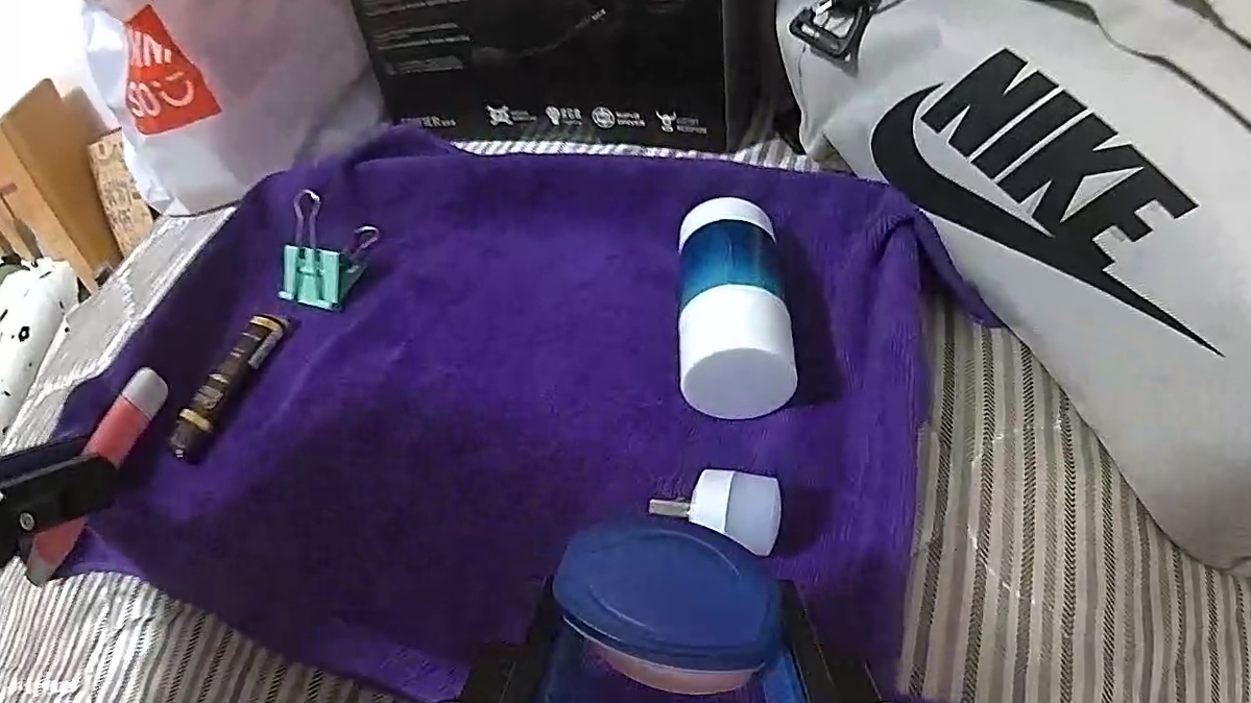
* **farther from lens, the round blue-lidded jar located at <665, 602> or the bottle located at <736, 319>:** the bottle
* **distance from the bottle located at <736, 319> to the round blue-lidded jar located at <665, 602>:** 0.11 m
* **the bottle located at <736, 319> aperture needed:** 0.03 m
* **the white plug located at <741, 510> observed depth:** 0.17 m
